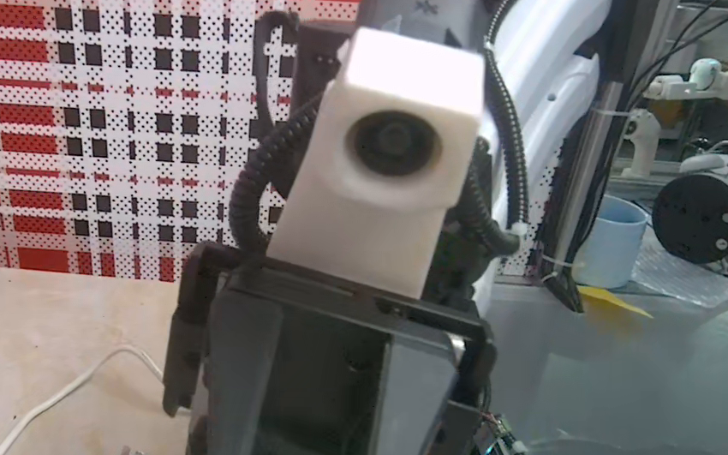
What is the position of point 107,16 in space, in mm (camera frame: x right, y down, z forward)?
(-283, -217, 602)

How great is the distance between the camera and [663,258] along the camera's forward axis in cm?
92.8

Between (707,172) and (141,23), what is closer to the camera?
(141,23)

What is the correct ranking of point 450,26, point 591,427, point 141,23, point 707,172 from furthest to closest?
point 707,172 → point 141,23 → point 591,427 → point 450,26

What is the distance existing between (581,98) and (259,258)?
360mm

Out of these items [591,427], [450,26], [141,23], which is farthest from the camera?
[141,23]

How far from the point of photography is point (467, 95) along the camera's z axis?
13.4 centimetres

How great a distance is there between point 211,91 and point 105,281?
242 millimetres

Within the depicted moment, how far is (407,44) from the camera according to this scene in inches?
5.40

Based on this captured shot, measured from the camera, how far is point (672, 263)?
0.915 metres

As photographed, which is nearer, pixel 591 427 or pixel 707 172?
pixel 591 427

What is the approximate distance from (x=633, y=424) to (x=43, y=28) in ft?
2.296

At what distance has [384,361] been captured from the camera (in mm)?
163

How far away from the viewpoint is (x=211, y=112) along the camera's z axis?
26.01 inches

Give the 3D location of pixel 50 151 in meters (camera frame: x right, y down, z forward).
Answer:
(-0.381, -0.088, 0.645)

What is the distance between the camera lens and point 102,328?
21.87 inches

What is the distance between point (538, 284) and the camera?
2.600 feet

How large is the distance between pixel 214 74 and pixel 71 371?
0.342 meters

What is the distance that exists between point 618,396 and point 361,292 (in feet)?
1.659

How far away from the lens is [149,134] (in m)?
0.659

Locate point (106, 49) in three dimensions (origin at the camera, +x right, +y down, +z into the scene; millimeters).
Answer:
(-290, -188, 613)

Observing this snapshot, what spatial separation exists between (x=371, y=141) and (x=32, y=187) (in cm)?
66.4
